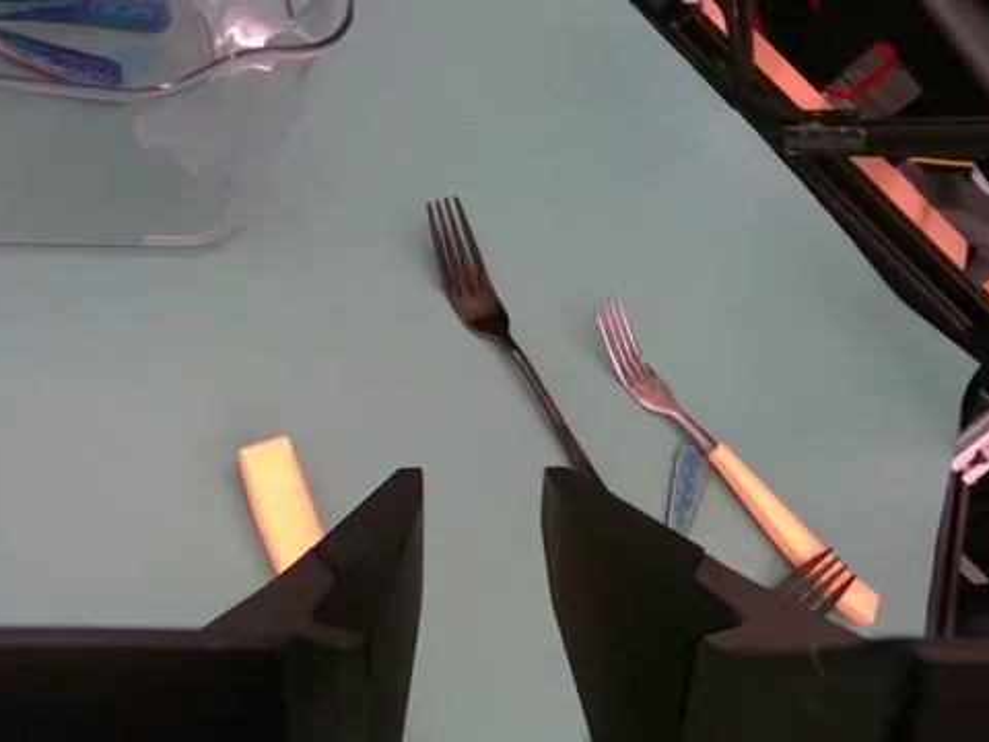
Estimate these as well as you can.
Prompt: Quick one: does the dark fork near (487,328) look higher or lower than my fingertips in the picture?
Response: Higher

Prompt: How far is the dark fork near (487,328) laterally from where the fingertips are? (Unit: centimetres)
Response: Right 2.1 centimetres

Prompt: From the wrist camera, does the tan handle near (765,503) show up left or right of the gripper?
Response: Right

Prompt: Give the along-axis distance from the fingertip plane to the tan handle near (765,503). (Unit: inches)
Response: Roughly 7.4 inches

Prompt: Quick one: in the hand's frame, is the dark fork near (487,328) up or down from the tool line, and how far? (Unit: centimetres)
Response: Down 2.8 centimetres

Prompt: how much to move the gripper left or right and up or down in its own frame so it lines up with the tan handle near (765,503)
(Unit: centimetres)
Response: Right 15.9 centimetres and down 11.4 centimetres

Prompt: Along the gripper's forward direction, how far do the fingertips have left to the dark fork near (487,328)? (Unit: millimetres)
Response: Roughly 198 millimetres

